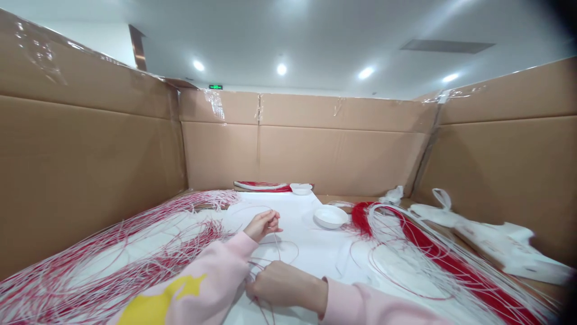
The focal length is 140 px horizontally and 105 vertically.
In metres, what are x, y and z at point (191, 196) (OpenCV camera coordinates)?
(-0.401, 0.202, 0.621)

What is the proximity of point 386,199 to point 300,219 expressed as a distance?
47.4 centimetres

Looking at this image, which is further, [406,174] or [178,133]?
[406,174]

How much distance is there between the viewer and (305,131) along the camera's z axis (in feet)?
2.148

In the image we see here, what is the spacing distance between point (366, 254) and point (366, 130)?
615 mm

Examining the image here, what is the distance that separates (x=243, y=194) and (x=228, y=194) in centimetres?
7.8

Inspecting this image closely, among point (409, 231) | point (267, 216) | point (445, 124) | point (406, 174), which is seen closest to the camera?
point (267, 216)

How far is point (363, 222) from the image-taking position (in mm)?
507

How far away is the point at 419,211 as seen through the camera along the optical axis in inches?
23.76

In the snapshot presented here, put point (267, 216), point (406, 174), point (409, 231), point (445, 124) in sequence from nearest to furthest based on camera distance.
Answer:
point (267, 216)
point (409, 231)
point (445, 124)
point (406, 174)

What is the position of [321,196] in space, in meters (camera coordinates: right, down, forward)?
(0.202, 0.244, 0.742)

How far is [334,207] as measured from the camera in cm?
53.8

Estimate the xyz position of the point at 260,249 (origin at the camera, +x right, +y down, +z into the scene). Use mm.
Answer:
(-58, 309, 375)

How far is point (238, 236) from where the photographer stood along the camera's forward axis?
0.964 ft

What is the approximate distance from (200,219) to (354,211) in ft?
1.916

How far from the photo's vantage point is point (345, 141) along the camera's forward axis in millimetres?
669

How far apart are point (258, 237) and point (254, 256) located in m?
0.095

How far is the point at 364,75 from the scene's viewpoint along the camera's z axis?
3.622 m

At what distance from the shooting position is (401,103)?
2.058 ft

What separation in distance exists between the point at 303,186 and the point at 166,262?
58.3 centimetres

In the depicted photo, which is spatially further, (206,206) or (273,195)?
(273,195)

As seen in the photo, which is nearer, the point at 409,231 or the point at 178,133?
the point at 409,231

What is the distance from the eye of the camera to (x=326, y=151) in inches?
27.04
